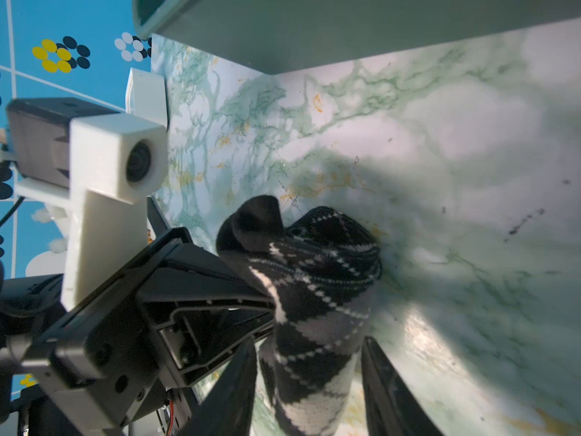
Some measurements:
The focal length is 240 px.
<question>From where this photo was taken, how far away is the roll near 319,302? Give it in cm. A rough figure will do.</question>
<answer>It's 9 cm away.</answer>
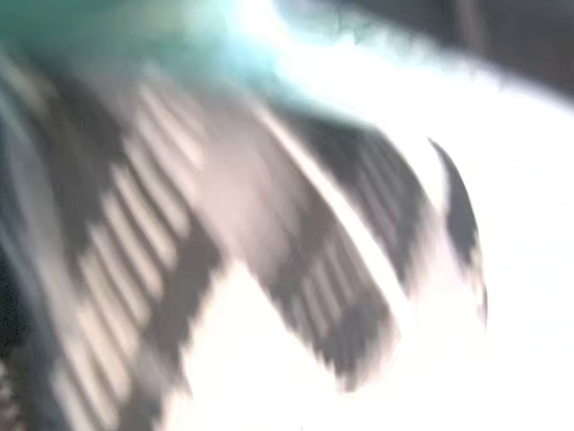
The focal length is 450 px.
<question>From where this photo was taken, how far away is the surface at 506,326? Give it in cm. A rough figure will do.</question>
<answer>It's 15 cm away.</answer>
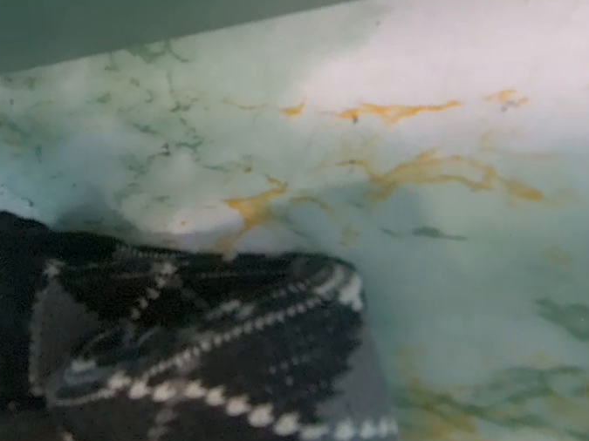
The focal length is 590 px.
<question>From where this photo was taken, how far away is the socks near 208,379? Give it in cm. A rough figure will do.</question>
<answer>It's 8 cm away.</answer>
